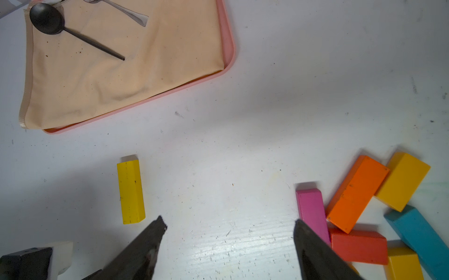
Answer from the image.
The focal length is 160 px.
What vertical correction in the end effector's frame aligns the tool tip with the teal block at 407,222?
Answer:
down 7.3 cm
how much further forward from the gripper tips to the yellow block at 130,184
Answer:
around 12.7 cm
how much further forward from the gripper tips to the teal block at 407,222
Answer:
around 6.1 cm
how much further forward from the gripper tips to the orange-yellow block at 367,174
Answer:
around 9.3 cm
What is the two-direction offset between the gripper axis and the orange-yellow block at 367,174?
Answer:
right 17.4 cm, down 3.4 cm
